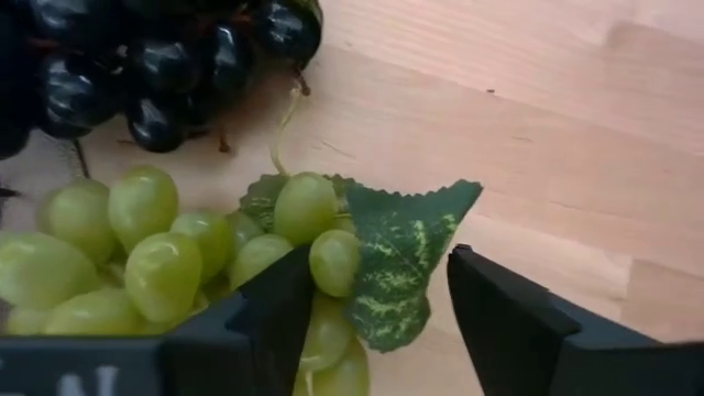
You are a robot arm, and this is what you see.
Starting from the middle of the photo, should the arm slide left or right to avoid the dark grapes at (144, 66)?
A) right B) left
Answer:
A)
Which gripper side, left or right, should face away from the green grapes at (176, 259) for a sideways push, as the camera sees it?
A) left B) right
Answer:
B)
